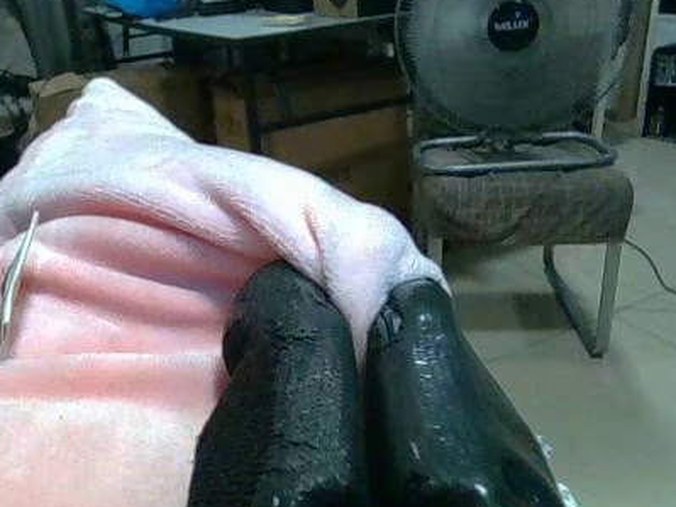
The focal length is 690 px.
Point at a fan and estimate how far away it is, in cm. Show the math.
Pixel: (517, 17)
Edge pixels: (395, 33), (629, 33)
Span in the image = 629 − 395 = 234 px
Real span ≈ 45.8 cm
Distance from the camera = focal length × real span / span in the image = 690 × 45.8 / 234 = 135.1 cm
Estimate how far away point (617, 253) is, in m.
1.357
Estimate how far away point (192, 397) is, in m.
0.093
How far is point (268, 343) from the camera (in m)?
0.075
